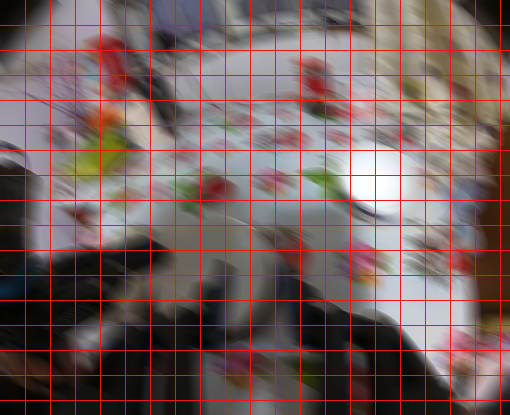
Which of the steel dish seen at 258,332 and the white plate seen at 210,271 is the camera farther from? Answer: The more distant is the white plate.
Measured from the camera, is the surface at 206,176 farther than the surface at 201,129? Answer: no
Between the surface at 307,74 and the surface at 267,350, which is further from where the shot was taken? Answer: Looks like the surface at 307,74.
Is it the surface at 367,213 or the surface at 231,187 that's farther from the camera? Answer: The surface at 231,187 is farther.
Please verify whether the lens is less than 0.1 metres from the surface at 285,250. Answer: no
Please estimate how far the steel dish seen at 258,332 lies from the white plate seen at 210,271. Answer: Around 0.073 metres.
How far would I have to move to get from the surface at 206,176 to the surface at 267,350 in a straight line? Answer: Roughly 0.302 metres.
